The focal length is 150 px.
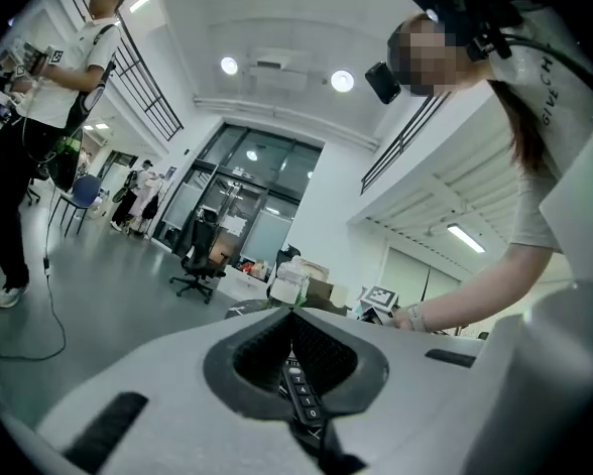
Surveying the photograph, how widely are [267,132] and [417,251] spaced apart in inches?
216.88

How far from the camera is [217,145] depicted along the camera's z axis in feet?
12.984

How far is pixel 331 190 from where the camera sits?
138.77 inches

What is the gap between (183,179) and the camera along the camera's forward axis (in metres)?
3.563

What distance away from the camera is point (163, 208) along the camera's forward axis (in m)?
3.284

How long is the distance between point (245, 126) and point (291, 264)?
5.324 meters

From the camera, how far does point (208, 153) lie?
3.875 metres

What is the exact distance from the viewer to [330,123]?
341.5 centimetres

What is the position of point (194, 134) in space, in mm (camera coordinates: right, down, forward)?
(-3067, -3117, 3504)

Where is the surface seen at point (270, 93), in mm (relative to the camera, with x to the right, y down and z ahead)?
(-665, -3965, 3185)

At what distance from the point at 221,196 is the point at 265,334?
423.1cm

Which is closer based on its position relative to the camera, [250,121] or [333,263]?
[333,263]

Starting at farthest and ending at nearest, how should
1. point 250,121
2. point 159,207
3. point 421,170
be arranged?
point 250,121
point 159,207
point 421,170

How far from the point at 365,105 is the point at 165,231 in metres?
6.042

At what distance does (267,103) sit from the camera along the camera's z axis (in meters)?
3.508

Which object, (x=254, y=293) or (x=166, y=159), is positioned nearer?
(x=254, y=293)

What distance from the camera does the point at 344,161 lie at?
12.092ft

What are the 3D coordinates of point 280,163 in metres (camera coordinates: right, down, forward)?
(-0.423, -2.046, 3.950)

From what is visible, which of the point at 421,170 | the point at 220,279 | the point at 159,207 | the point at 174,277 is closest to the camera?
the point at 421,170

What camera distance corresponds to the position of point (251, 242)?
349.6 cm

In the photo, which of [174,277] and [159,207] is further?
[159,207]

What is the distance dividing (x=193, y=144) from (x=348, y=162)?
4419 mm

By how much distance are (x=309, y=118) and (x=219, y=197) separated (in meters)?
3.184
